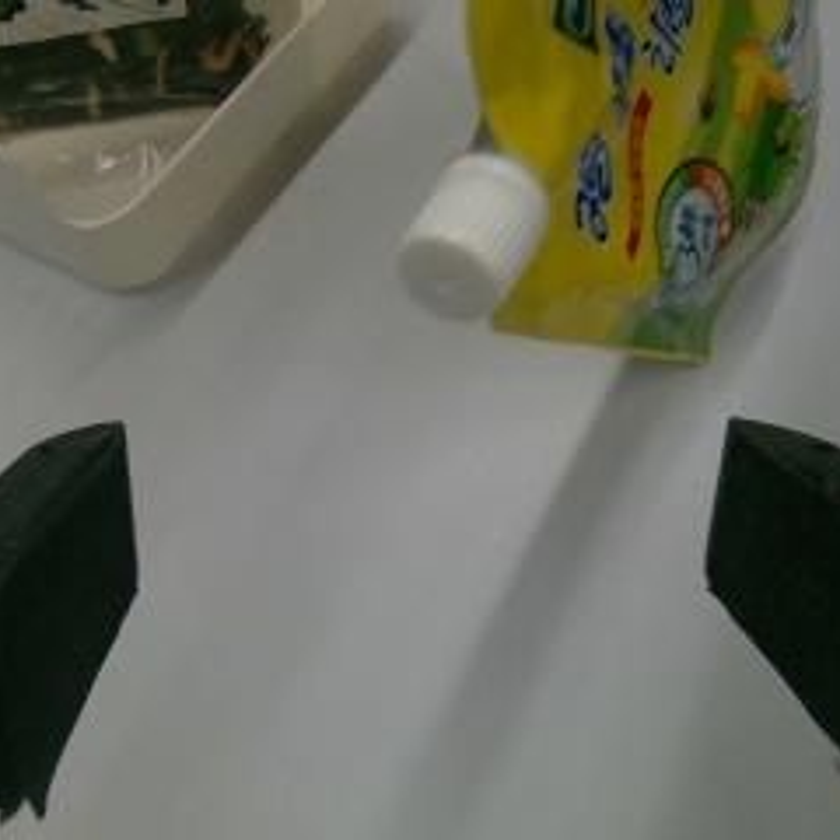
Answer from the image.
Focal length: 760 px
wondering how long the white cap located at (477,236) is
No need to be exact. Best guess, 3 cm.
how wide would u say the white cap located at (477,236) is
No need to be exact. I'd estimate 2 cm.
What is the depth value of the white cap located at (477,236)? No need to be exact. It's 12 cm away.
